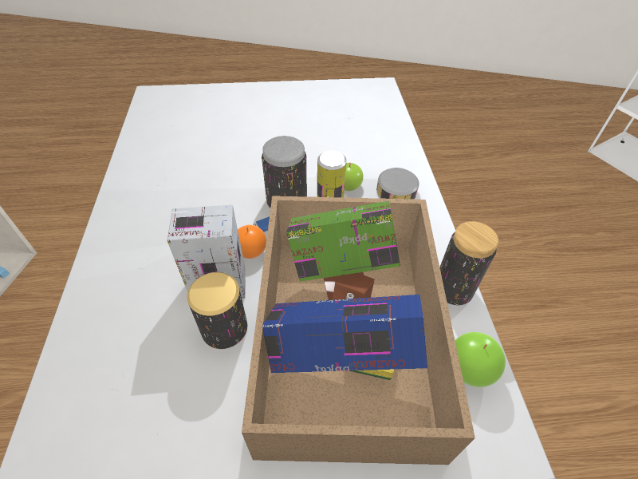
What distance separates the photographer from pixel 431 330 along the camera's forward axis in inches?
24.73

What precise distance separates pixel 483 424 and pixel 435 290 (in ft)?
0.651

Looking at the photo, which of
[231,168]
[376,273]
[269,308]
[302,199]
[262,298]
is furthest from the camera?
[231,168]

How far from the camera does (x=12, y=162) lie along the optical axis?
205.8 centimetres

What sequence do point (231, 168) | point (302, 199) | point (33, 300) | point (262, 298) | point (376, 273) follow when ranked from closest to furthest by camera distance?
1. point (262, 298)
2. point (302, 199)
3. point (376, 273)
4. point (231, 168)
5. point (33, 300)

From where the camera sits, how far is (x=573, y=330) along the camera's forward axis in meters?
1.505

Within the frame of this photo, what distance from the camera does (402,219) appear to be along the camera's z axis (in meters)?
0.744

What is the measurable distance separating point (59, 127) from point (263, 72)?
119.6 cm

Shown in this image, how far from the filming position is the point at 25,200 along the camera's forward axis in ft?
6.197

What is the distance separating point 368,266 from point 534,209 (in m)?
1.537

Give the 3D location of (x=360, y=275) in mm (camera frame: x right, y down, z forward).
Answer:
(64, 57, 666)

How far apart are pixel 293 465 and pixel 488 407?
0.949 ft

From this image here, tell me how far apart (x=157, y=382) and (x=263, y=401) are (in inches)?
6.70

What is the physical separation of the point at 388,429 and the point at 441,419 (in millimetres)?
127

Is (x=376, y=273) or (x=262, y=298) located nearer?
(x=262, y=298)

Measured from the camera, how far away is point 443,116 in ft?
7.748

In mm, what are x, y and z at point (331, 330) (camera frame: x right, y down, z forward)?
(16, 116, 543)

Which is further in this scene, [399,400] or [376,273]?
[376,273]

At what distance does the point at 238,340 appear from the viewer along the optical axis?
0.664m

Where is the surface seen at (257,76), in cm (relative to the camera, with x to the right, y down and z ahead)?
(-38.2, -100.9, 262.3)

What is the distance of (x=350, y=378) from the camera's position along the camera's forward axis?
0.635 metres

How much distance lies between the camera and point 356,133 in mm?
1039
